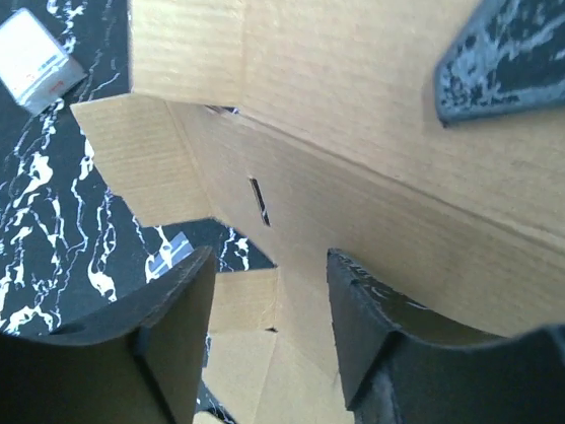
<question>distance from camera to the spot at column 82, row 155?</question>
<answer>37.8cm.</answer>
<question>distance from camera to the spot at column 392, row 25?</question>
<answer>9.0cm.</answer>
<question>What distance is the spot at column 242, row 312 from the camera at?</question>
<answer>21.5cm.</answer>
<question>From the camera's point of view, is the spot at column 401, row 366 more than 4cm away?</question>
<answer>Yes.</answer>
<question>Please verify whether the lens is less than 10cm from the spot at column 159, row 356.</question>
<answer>Yes.</answer>
